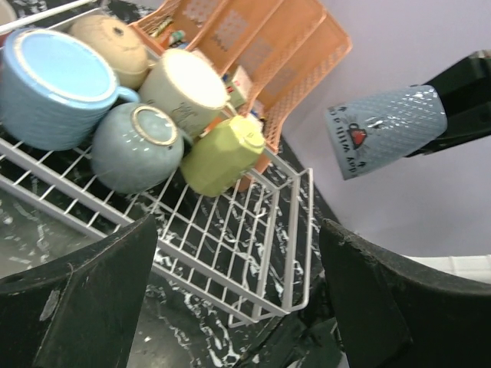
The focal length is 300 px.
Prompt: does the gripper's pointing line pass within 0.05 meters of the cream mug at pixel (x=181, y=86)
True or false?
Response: False

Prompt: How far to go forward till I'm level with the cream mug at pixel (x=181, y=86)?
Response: Roughly 9.3 inches

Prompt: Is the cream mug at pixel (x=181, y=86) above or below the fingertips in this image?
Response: Above

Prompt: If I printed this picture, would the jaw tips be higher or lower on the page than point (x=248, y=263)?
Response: Higher

